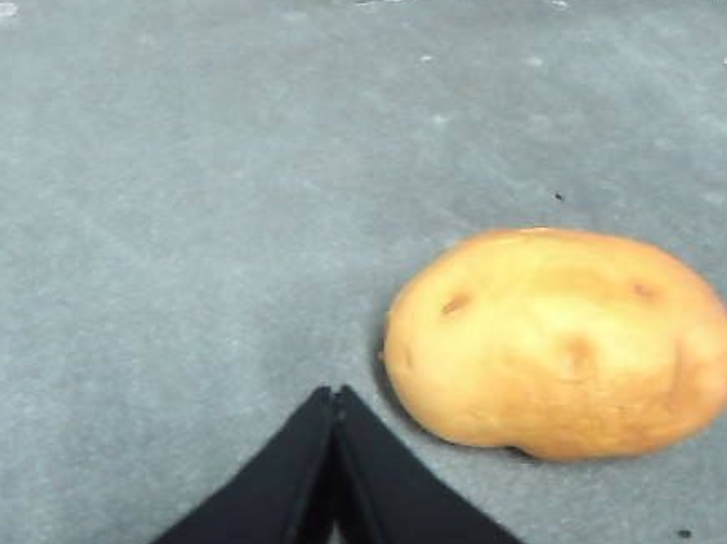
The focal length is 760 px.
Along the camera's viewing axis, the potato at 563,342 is 19 centimetres out.
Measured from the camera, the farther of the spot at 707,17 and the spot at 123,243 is the spot at 707,17.
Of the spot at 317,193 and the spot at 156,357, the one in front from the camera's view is the spot at 156,357.
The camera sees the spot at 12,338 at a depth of 24 centimetres.
